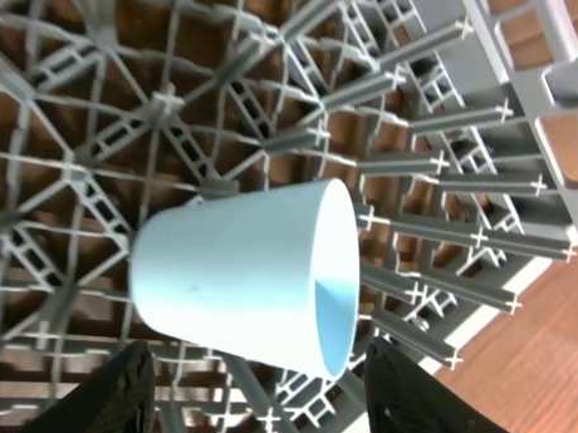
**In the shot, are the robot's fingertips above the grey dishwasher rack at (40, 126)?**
no

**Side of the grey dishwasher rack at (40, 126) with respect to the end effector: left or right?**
left

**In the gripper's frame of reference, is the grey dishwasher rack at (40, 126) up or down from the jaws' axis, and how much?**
up: 2.4 centimetres

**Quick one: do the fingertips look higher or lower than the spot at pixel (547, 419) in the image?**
higher

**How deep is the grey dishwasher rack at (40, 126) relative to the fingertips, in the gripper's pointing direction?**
16.9 centimetres

